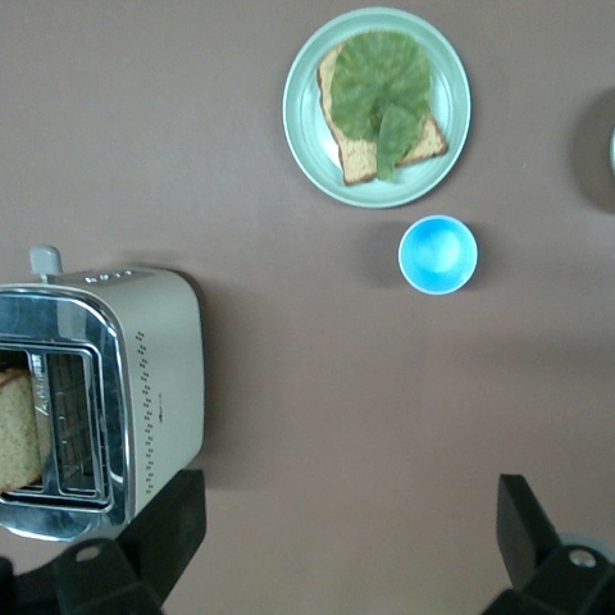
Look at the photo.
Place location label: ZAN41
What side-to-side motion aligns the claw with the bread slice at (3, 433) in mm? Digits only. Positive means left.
+330
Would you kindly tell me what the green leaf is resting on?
The green leaf is resting on a slice of bread.
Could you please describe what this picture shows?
A top-down view from a robot gripper shows a toaster holding bread, a plate with bread and a green leaf, and a small blue round container on a grey-brown surface.
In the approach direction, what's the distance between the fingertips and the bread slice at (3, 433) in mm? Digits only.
270
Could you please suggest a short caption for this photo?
Robot gripper over a sandwich-making scene
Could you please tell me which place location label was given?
The place location label given is ZAN41.
